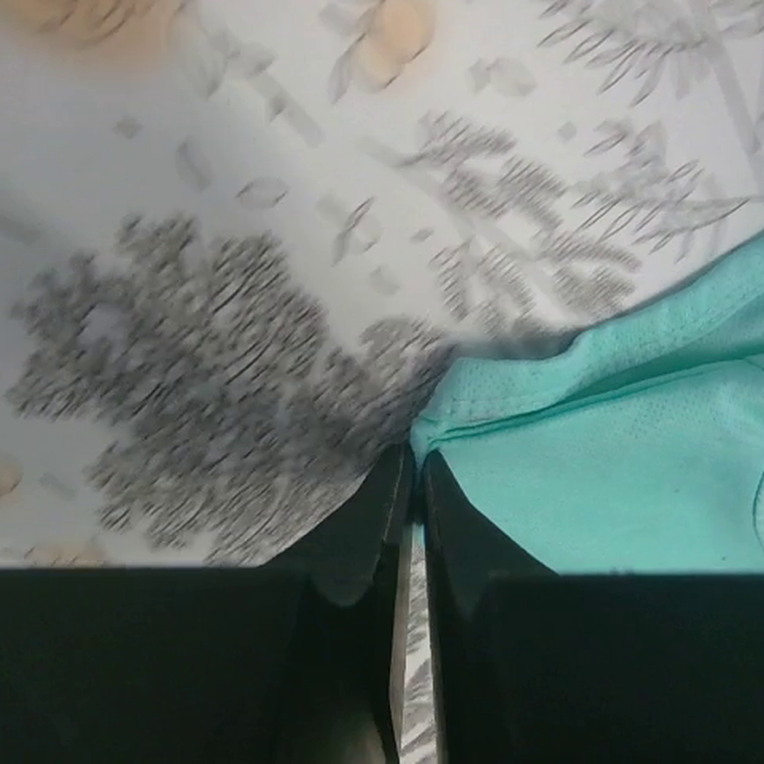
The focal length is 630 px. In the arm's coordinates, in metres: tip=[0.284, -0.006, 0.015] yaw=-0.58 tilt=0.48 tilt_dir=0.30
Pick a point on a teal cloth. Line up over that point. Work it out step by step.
Teal cloth: pixel (744, 422)
Going straight down, the gripper lands at: (409, 456)
Gap right in the image ~ 0.086 m
Gap up in the image ~ 0.002 m
Image right, in the arm's axes = (cos(yaw), sin(yaw)) = (cos(-0.58), sin(-0.58)) = (0.836, -0.548)
Image up, in the arm's axes = (-sin(yaw), cos(yaw)) = (0.548, 0.836)
Move = gap right * image right + gap up * image up = 0.086 * (0.836, -0.548) + 0.002 * (0.548, 0.836) = (0.073, -0.045) m
New position = tip + move = (0.284, -0.006) + (0.073, -0.045) = (0.357, -0.051) m
Length of the move = sqrt(0.073**2 + (-0.045)**2) = 0.086 m
Lined up already (within 0.02 m)? 0.086 >= 0.02, so no
